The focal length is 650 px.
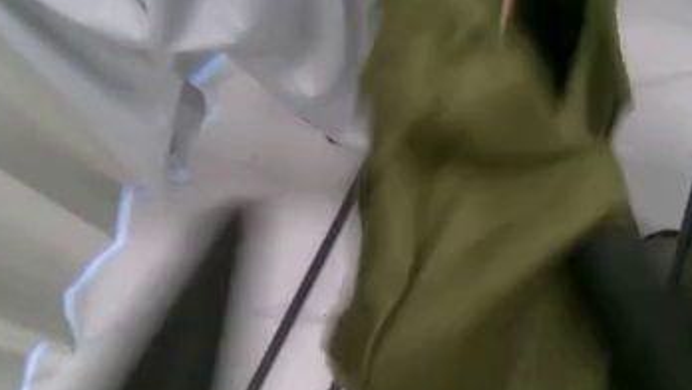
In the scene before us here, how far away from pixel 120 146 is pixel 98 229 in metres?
0.593

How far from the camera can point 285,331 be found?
1147 mm

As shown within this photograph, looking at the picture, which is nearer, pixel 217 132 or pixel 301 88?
pixel 301 88

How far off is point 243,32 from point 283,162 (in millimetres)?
669

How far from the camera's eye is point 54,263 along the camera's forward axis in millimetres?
1337

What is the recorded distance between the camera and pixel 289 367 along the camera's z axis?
1.113 metres

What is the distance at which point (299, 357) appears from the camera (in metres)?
1.116

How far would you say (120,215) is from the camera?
1.431 metres

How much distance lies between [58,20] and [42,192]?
669mm

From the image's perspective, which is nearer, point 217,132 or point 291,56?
point 291,56

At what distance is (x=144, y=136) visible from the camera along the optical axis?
84.9 cm

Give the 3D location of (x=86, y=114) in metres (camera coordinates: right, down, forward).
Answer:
(-0.320, -0.098, 0.804)

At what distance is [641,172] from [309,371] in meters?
0.650

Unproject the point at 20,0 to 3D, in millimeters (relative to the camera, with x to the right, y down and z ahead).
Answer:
(-328, -195, 663)

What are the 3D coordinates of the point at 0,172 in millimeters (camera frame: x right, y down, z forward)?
(-623, -39, 1170)

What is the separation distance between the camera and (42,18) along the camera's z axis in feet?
2.240

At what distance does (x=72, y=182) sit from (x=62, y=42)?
0.663m

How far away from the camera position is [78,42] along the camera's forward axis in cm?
70.6

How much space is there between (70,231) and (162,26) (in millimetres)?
800

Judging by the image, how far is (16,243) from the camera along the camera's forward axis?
4.125 ft
